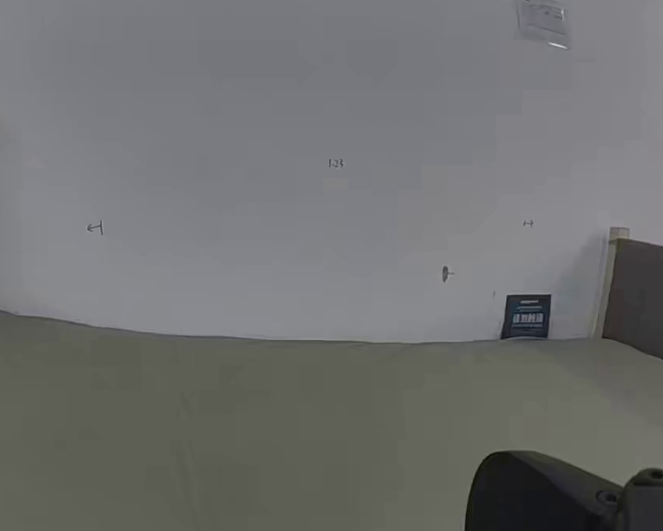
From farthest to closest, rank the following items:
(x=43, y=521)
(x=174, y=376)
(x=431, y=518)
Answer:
(x=174, y=376), (x=431, y=518), (x=43, y=521)

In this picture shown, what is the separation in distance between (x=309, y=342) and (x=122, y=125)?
757 millimetres

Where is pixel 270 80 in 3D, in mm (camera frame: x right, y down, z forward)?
(-144, -481, 1086)

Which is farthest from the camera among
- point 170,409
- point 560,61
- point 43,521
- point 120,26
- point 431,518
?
point 560,61

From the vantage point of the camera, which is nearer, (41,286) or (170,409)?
(170,409)

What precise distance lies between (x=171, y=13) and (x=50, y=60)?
14.54 inches

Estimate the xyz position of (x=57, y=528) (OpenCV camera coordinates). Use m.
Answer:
(-0.290, 0.310, 0.380)

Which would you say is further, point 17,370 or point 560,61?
point 560,61

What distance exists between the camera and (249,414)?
73.8 centimetres

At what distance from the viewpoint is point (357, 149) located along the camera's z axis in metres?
1.158

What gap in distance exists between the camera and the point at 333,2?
3.534 feet

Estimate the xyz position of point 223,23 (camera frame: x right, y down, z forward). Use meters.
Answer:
(-0.261, -0.644, 1.035)

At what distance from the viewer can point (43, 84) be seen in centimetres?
96.7

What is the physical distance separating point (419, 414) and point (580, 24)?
1.328m

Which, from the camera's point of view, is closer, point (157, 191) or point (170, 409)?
point (170, 409)

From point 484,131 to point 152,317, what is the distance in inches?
42.30

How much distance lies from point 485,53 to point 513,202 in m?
0.437

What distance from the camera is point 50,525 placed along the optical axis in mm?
379

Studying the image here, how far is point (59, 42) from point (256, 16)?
0.556m

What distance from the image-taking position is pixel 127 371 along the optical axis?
82.3cm

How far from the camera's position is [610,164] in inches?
51.88

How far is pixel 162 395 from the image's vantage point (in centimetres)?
75.5

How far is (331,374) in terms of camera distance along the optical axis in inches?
37.24
